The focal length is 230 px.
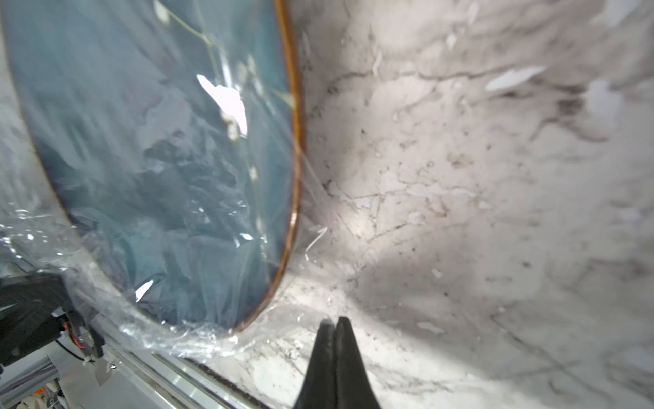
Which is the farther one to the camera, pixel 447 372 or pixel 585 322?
pixel 447 372

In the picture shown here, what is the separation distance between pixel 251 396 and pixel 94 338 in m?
0.265

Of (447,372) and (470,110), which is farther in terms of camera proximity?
(447,372)

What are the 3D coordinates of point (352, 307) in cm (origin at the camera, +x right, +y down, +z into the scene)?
(1.2, 4.6, 10.9)

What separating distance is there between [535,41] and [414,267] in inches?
2.87

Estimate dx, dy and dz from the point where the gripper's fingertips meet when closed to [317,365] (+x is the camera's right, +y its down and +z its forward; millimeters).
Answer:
(-4, -4, -25)

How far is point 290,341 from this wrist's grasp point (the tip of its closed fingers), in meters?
0.053

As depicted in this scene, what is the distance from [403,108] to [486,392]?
0.352 feet

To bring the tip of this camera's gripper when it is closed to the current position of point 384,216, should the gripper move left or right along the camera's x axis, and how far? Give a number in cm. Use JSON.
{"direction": "right", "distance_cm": 2.2}

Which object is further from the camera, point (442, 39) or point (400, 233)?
point (400, 233)

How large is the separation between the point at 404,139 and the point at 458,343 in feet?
0.253

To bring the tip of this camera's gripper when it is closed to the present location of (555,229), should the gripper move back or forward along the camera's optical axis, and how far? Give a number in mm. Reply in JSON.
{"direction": "back", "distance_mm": 27}

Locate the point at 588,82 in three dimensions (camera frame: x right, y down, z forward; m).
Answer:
(0.066, -0.029, 0.058)

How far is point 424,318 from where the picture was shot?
0.309 ft

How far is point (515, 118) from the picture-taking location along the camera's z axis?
6.6 centimetres

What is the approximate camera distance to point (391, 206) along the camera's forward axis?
8.8cm

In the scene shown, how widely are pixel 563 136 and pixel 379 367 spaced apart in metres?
0.111

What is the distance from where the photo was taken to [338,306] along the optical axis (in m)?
0.113

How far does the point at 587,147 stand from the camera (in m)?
0.061

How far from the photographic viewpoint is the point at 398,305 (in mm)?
98

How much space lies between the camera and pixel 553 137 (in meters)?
0.063

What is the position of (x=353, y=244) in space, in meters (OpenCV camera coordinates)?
(0.011, 0.017, 0.100)

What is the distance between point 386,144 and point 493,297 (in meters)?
0.063

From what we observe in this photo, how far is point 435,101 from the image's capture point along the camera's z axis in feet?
0.240

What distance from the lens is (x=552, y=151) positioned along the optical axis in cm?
6.4
